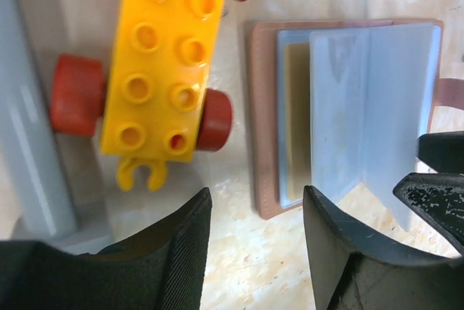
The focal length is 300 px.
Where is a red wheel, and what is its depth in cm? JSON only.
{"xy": [78, 80], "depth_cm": 9.1}
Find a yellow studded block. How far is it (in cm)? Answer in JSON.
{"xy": [169, 16], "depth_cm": 9.6}
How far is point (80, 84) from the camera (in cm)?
9.1
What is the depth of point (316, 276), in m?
0.111
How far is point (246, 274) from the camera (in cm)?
18.4
